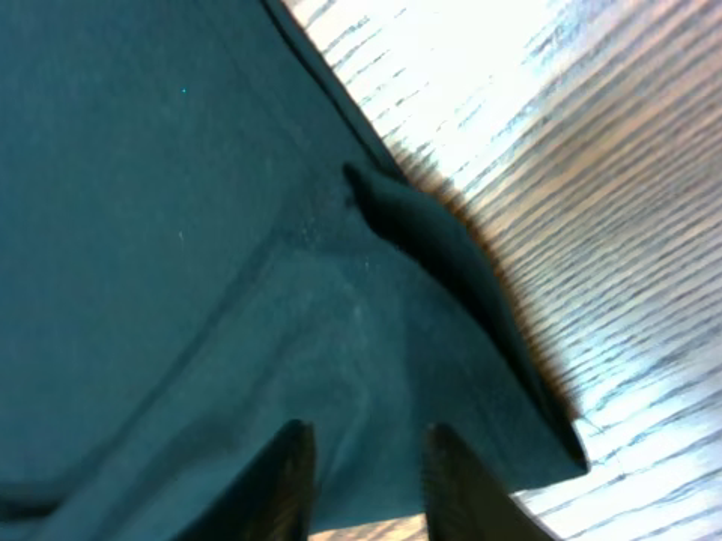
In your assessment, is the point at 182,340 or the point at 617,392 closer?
the point at 617,392

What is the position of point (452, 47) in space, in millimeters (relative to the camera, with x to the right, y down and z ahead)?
(24, -60, 130)

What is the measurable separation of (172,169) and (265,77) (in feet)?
0.159

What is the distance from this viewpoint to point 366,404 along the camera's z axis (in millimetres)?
171

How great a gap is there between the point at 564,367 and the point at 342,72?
11.1 cm

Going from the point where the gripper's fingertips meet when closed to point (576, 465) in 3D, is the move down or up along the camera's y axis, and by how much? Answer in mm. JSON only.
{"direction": "down", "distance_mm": 28}

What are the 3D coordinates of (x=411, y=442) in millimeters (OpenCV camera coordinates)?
(18, 60, 170)

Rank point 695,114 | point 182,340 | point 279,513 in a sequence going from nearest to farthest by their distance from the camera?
point 279,513 → point 695,114 → point 182,340

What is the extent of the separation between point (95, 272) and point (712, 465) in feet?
0.741

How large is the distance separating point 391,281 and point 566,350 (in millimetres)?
57

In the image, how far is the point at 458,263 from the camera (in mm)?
144

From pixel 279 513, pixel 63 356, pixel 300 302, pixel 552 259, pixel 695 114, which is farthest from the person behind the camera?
pixel 63 356

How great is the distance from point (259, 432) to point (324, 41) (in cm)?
14.2

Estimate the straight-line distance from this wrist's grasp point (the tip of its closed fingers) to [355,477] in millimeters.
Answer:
97

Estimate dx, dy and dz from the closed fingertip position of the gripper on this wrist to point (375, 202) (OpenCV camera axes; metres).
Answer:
(0.004, -0.055, 0.051)

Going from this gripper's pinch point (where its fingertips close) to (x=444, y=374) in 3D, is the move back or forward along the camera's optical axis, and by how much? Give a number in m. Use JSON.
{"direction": "forward", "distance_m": 0.062}

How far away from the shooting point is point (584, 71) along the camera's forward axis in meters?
0.121

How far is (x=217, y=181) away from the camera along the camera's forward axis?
0.165m

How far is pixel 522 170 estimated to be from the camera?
0.134 m

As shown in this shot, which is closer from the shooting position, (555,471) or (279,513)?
(279,513)

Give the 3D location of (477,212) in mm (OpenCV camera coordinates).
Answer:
(34, -17, 142)

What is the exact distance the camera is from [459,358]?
153 mm

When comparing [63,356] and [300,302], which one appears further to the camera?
[63,356]

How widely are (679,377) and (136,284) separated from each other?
7.44 inches

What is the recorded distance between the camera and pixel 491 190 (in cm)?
13.9

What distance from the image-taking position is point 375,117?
0.469ft

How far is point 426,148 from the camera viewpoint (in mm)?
141
